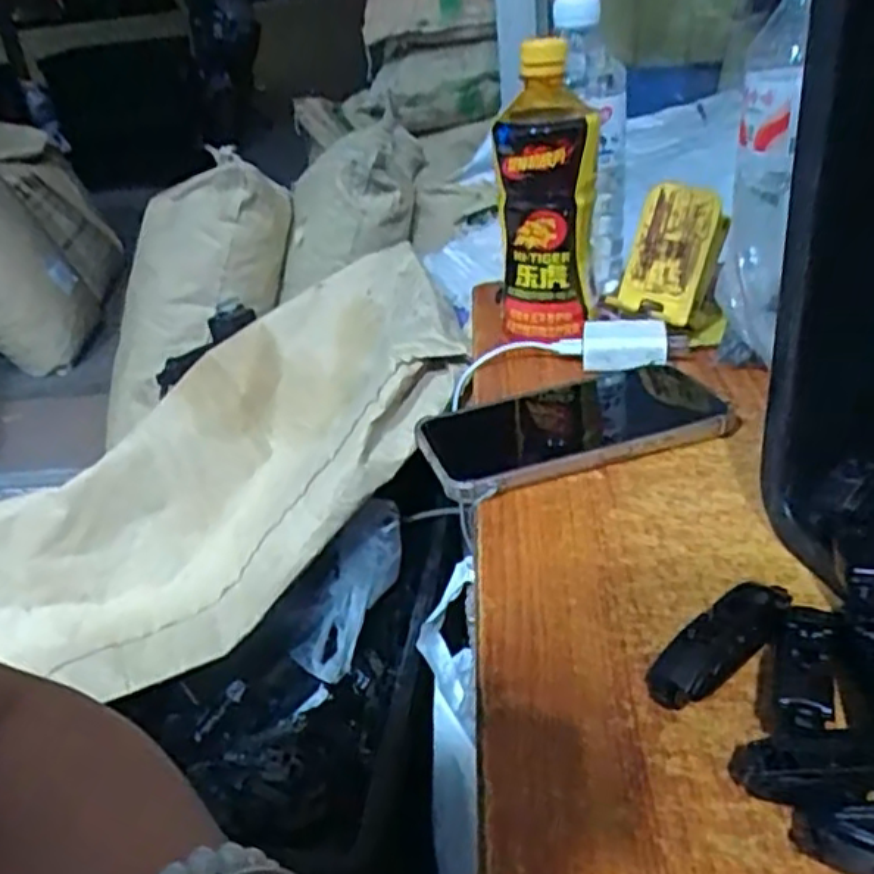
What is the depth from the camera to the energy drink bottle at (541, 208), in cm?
56.9
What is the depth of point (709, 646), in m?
0.311
